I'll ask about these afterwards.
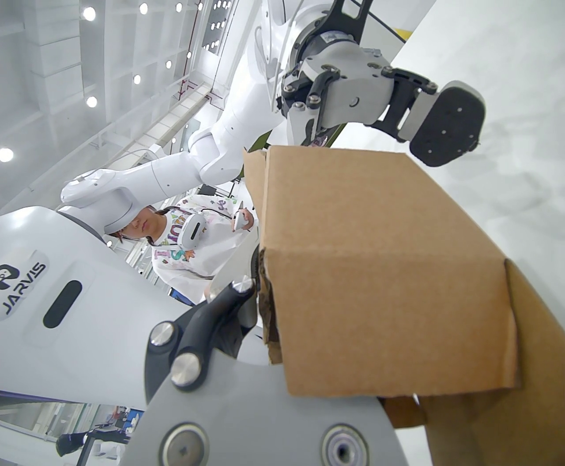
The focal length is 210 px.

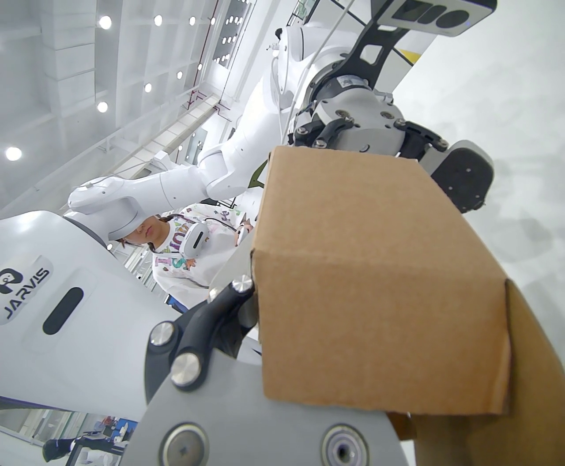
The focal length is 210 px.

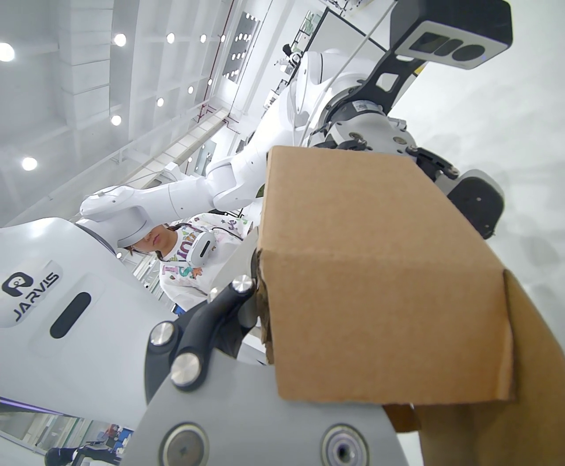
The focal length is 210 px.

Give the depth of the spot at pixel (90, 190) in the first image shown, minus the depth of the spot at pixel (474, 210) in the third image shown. 27.6 centimetres.
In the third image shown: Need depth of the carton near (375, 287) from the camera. 5.9 centimetres.
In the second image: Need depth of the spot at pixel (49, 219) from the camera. 32.8 centimetres.
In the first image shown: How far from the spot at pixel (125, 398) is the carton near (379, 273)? 50.3 centimetres.
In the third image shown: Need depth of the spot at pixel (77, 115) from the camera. 363.3 centimetres.
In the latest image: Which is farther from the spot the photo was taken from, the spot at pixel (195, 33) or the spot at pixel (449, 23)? The spot at pixel (195, 33).
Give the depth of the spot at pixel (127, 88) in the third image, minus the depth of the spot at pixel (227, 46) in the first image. -103.8 centimetres.
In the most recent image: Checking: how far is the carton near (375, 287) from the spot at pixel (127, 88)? 593.2 centimetres.
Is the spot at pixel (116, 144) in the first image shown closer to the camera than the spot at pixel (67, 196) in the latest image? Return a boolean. False
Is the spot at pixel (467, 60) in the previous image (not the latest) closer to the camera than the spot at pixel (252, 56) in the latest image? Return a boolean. True
